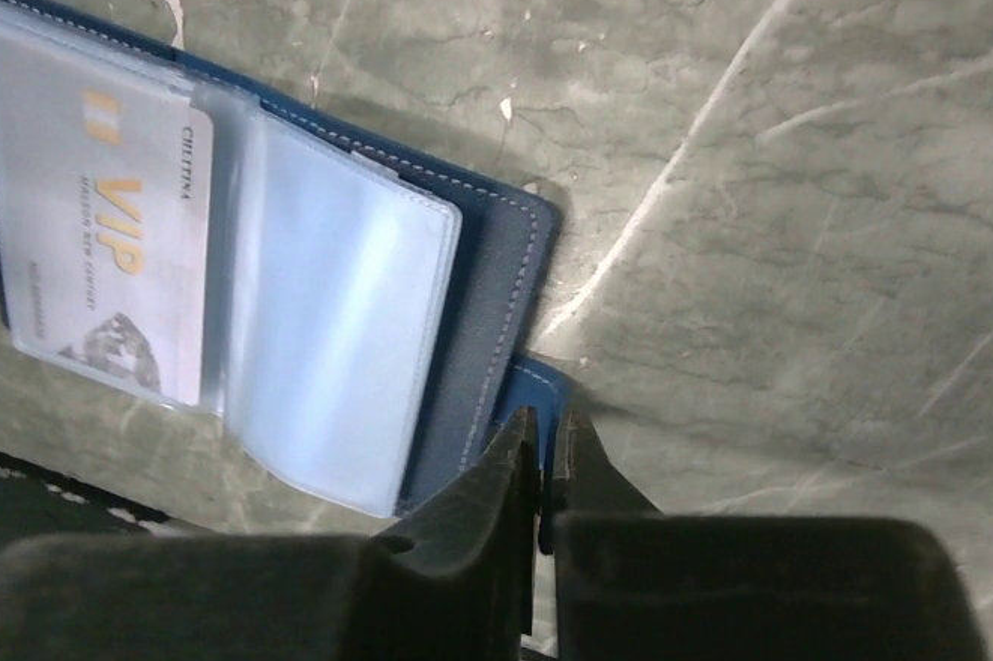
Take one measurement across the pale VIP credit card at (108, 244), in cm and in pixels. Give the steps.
Physical size ≈ 9.2 cm
Opposite edges: (86, 38), (124, 386)
Size in pixels = √((124 - 86)² + (386 - 38)²) = 350 px
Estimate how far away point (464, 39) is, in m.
0.138
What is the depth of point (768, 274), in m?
0.142
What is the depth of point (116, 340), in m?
0.181
